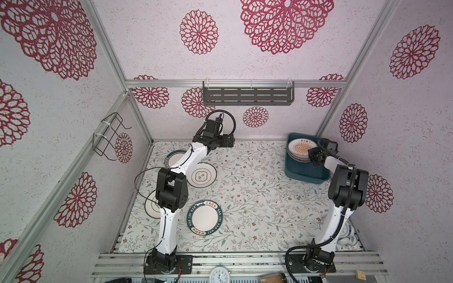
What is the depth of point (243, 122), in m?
1.19
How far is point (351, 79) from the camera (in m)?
0.92
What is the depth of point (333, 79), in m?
0.96
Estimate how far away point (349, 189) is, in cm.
52.6
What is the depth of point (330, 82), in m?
0.97
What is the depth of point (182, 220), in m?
0.88
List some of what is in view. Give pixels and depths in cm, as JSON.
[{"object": "green rim plate", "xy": [204, 222], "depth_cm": 86.8}]
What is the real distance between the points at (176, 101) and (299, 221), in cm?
95.2
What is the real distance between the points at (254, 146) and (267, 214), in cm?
48.1
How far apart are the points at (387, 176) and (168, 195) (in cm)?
88.8
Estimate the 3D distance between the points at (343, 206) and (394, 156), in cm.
34.8
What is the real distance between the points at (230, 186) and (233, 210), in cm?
14.1
